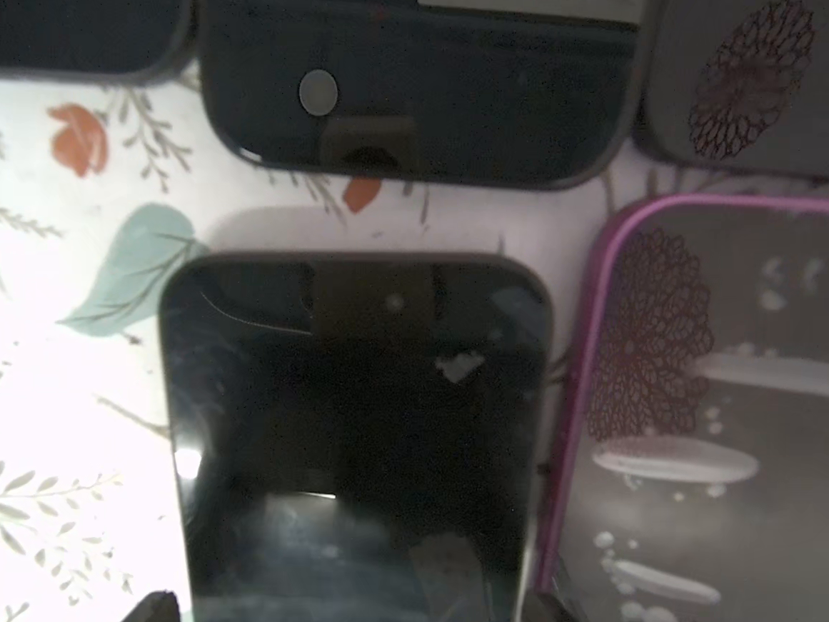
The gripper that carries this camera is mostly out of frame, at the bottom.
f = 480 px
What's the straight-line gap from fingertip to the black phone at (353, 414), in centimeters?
3.9

